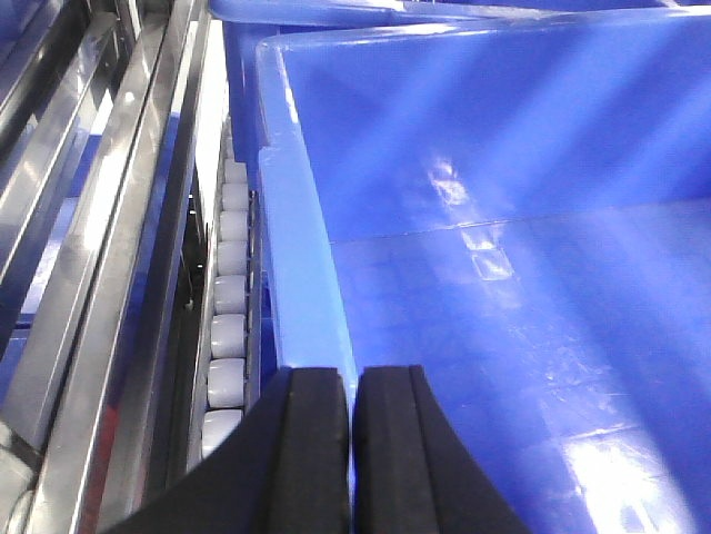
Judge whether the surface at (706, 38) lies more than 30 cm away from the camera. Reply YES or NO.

YES.

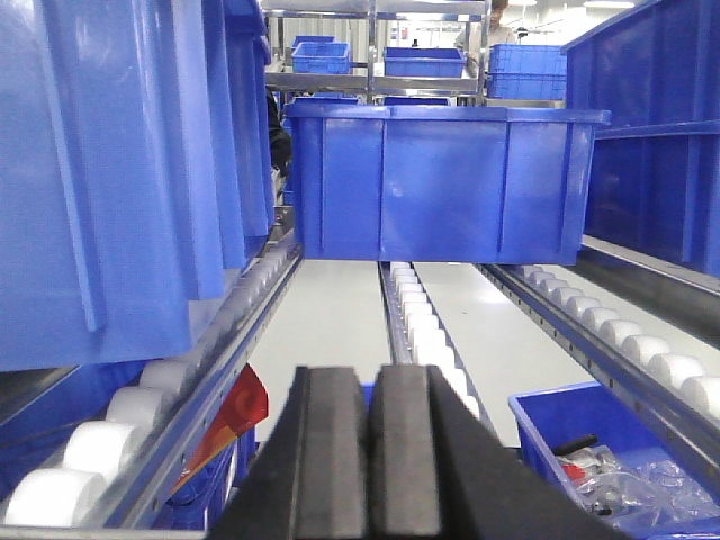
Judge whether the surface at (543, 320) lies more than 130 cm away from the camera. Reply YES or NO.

NO.

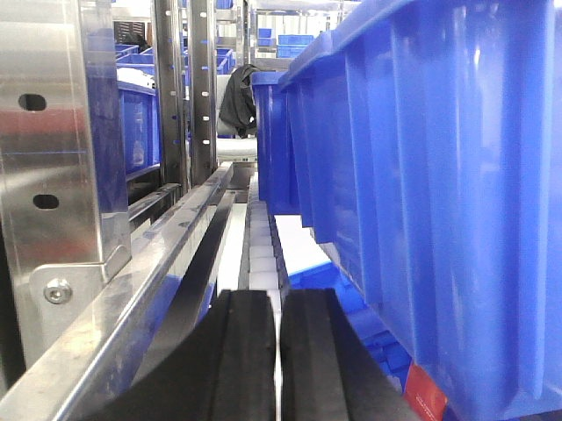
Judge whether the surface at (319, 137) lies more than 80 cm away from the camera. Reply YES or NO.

NO.

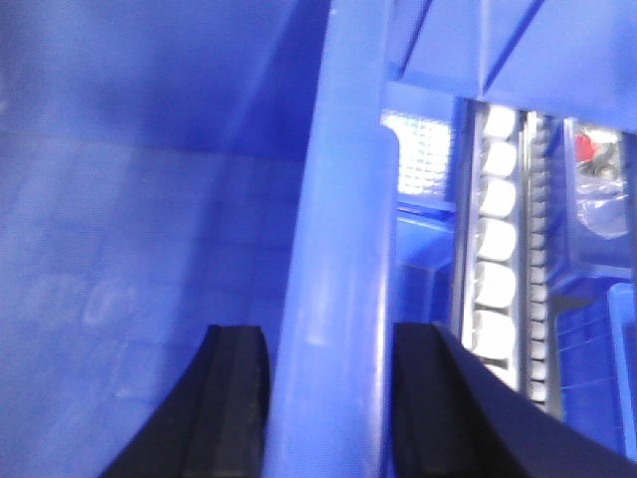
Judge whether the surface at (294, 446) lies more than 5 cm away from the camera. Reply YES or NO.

YES.

